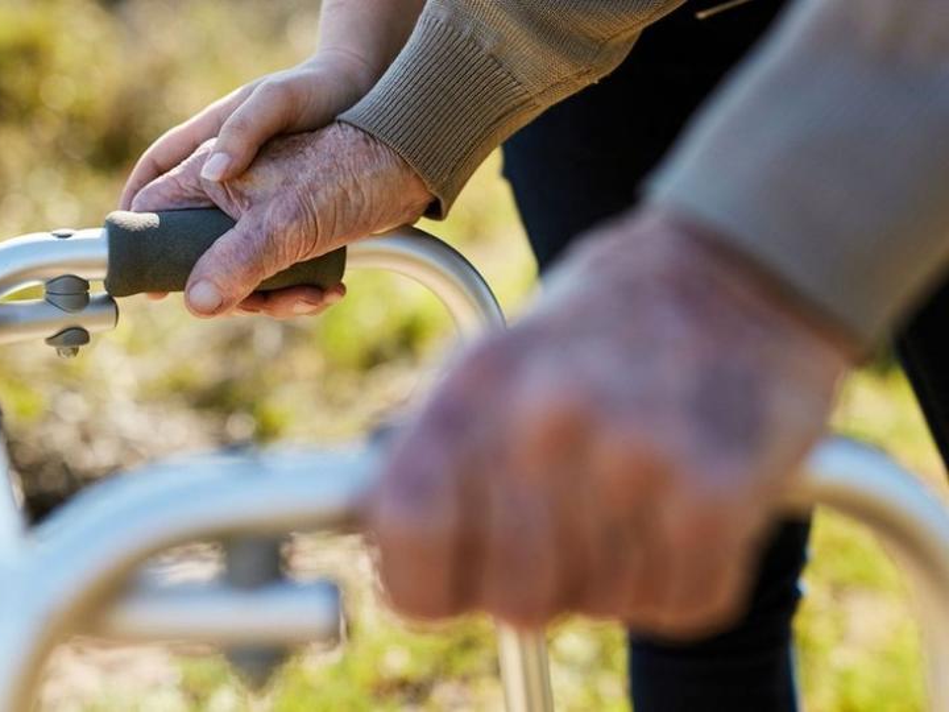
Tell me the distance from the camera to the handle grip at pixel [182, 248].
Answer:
1.094 m
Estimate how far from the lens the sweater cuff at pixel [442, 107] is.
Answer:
1.113 m
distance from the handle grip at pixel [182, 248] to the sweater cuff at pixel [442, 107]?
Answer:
0.149 m
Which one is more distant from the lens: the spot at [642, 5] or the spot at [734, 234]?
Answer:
the spot at [642, 5]
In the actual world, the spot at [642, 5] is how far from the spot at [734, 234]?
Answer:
0.361 m
